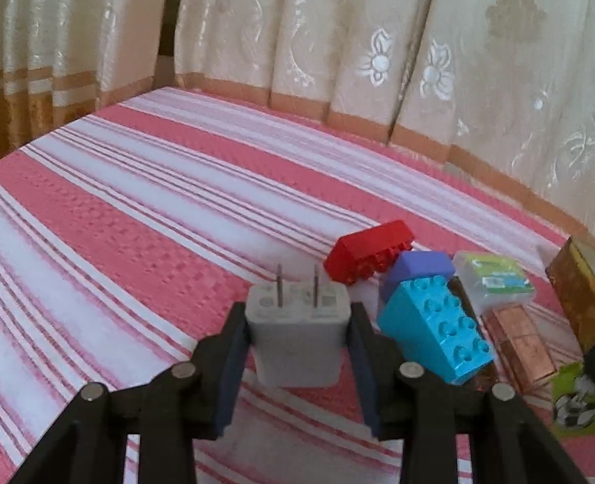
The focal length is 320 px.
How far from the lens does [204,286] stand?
0.182 meters

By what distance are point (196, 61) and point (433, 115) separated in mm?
387

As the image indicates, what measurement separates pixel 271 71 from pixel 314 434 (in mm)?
460

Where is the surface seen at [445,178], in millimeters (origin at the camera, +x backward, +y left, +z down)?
(-405, -212, -89)

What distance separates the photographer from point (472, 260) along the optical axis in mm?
219

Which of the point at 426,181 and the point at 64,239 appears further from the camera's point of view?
the point at 426,181

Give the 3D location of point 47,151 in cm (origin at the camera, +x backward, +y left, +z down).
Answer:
(-25.4, 27.8, -9.8)

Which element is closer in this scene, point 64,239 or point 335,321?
point 335,321

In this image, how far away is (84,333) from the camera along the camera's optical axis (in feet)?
0.445

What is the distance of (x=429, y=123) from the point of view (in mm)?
386

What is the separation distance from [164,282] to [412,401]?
15.6cm

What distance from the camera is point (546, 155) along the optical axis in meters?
0.352

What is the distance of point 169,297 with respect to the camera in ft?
0.557

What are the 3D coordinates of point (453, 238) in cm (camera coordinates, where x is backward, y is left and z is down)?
(-28.7, -15.6, -0.2)

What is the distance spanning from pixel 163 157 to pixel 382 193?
0.230m

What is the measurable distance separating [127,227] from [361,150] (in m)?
0.313

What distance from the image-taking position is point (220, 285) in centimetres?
18.6

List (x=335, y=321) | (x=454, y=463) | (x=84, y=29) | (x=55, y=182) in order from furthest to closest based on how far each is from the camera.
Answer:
(x=84, y=29) → (x=55, y=182) → (x=335, y=321) → (x=454, y=463)

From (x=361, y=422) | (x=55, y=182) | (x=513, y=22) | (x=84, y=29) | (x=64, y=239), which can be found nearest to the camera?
(x=361, y=422)

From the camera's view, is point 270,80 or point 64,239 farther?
point 270,80

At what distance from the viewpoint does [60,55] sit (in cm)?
39.2

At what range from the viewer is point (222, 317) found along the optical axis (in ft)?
0.555

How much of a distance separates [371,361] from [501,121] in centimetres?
43.7
